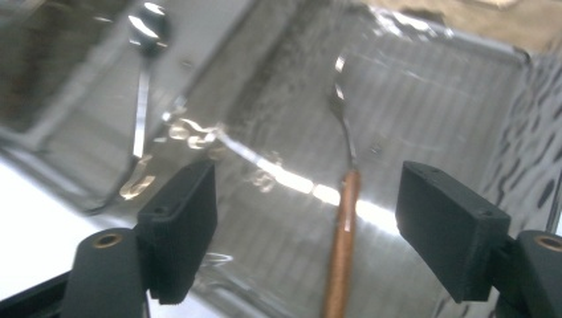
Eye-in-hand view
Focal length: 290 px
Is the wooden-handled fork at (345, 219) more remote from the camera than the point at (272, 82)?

no

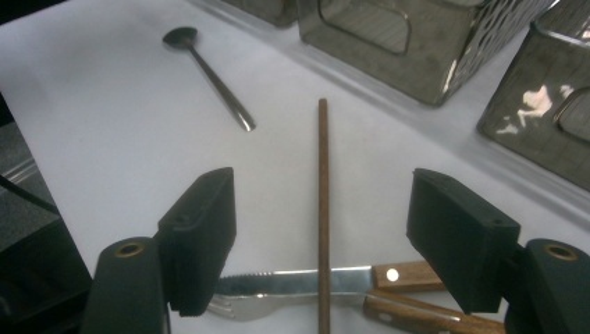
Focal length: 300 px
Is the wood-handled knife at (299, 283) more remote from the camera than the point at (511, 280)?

yes

